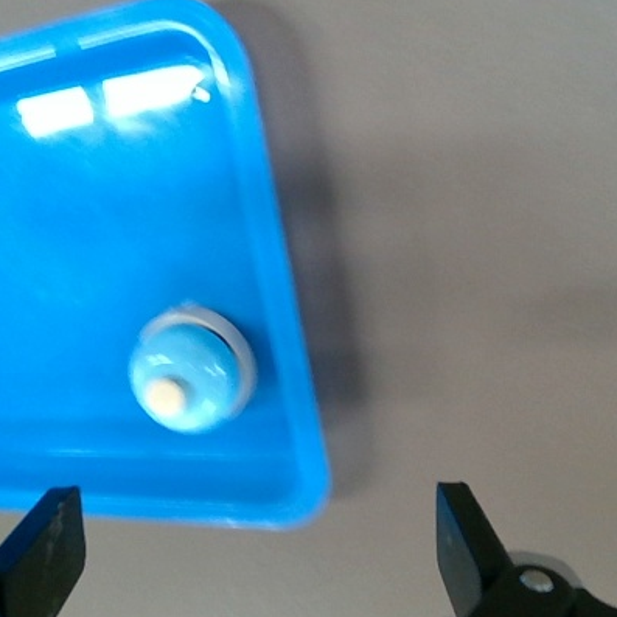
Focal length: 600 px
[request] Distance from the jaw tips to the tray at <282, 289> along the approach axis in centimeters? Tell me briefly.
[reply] Approx. 11.0 cm.
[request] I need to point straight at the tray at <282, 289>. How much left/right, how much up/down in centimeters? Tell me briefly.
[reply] Translate 0.4 cm right and 4.1 cm up.
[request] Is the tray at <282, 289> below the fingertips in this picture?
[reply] No.
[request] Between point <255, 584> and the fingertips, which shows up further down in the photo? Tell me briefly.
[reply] Point <255, 584> is further down in the photo.
